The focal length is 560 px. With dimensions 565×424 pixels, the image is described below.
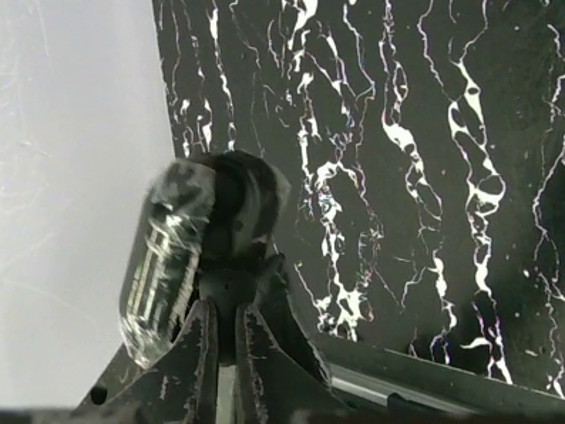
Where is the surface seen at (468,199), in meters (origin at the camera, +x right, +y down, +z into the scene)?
(0.125, -0.008, 0.387)

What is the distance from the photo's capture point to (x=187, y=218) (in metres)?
0.14

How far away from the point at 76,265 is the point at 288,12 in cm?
36.7

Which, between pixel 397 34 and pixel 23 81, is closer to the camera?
pixel 397 34

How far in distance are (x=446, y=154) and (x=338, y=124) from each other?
9.9 centimetres

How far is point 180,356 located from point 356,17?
37.5 centimetres

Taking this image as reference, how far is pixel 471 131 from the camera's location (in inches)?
14.84

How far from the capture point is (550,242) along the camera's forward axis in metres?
0.35

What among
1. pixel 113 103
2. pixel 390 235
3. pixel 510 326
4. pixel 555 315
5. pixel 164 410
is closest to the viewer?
pixel 164 410

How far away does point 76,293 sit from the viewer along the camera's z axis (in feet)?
2.07

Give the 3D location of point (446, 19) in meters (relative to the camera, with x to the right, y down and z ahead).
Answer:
(0.105, -0.124, 0.377)

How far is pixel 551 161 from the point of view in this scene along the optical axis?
34.4cm

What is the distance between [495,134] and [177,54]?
14.64 inches

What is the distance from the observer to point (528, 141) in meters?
0.35

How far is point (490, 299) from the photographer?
389mm

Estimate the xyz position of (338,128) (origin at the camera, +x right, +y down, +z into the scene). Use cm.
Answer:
(4.4, -6.7, 46.3)

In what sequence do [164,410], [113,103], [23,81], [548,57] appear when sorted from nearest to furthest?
[164,410] < [548,57] < [23,81] < [113,103]

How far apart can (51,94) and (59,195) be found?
0.365ft

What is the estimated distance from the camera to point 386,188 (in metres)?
0.44

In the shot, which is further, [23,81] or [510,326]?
[23,81]

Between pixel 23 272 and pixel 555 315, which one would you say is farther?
pixel 23 272

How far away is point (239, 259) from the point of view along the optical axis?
15.6cm

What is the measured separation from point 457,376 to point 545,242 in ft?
0.42
